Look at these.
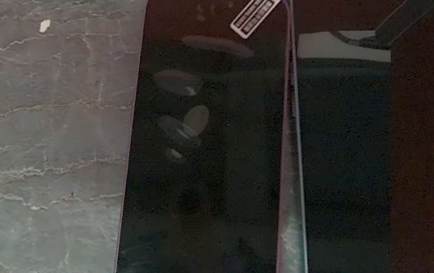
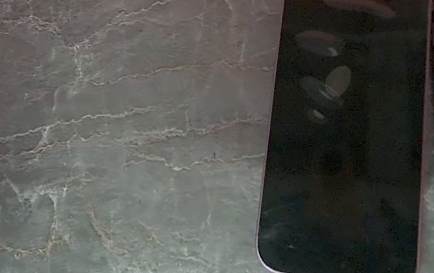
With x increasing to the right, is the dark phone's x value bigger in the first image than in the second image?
no

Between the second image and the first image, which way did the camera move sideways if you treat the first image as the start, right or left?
left

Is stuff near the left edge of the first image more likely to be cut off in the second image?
no

